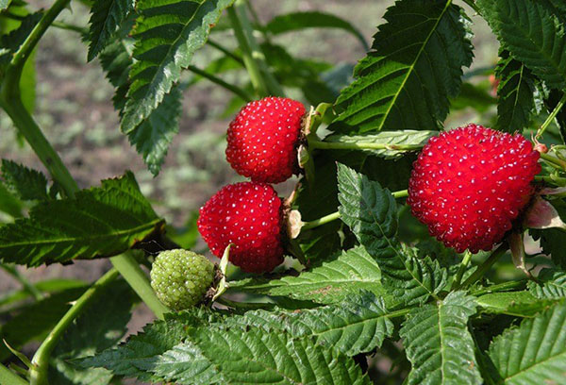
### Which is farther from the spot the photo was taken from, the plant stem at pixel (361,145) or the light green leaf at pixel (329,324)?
The plant stem

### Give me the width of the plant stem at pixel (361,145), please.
0.2 cm

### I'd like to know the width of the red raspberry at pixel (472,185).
3.0 cm

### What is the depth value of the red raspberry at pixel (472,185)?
23.9 cm

